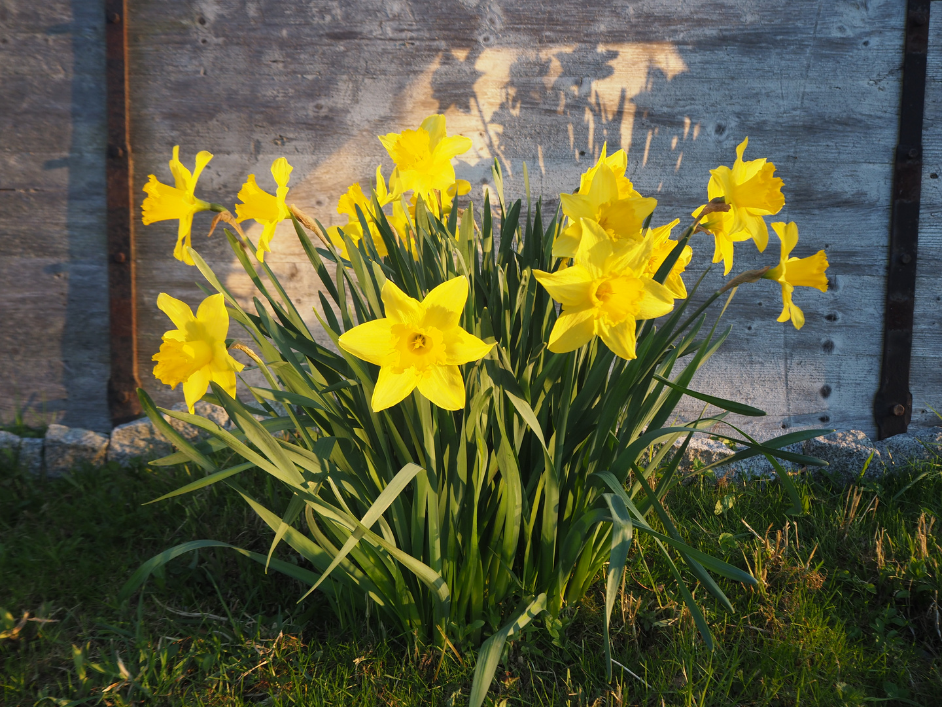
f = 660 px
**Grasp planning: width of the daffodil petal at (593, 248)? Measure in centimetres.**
2.0 centimetres

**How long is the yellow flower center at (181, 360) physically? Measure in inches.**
1.6 inches

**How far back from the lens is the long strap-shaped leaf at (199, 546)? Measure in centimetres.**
48.5 centimetres

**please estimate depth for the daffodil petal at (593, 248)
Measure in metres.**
0.385 metres

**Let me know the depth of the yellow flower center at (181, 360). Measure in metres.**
0.415 metres

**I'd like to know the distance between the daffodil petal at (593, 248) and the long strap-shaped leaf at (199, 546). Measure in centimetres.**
35.2 centimetres

